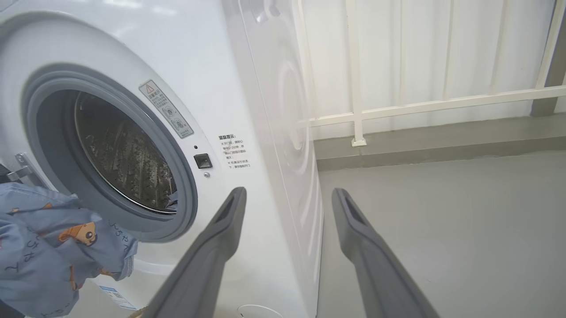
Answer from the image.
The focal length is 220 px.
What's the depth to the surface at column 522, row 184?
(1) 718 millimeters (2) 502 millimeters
(1)
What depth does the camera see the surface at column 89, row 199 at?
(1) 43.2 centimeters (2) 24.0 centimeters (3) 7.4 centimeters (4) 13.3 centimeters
(1)
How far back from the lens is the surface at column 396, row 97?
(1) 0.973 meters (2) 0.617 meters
(1)
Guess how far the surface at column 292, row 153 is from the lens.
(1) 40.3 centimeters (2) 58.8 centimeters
(1)
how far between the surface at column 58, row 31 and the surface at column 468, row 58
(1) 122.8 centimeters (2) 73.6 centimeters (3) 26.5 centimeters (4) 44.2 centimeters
(1)
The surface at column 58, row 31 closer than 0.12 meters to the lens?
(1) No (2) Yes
(1)
